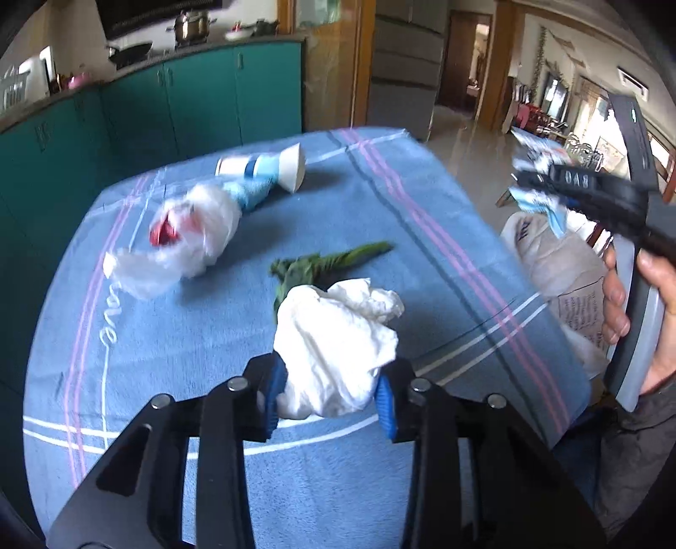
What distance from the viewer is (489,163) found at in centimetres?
177.7

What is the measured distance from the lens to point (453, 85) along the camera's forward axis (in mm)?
3306

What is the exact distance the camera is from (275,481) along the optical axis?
0.340 ft

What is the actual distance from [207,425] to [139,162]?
1.81 metres

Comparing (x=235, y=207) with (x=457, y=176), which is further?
(x=457, y=176)

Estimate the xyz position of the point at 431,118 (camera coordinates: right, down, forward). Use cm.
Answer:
(85.7, -127.0, 175.8)

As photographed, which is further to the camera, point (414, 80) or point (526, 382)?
point (414, 80)

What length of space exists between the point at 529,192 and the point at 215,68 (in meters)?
1.65

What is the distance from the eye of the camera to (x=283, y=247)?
22.5 centimetres

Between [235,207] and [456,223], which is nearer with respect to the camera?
[235,207]

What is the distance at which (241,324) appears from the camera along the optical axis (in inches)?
6.77

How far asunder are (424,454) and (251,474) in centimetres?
10.9

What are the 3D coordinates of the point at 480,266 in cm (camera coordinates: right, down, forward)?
(14.5, -0.5, 21.6)

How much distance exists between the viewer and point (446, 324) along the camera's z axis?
0.18 meters

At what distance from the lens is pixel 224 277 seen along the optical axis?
0.20 m

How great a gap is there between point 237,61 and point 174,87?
0.40 metres

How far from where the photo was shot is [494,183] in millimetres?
1501
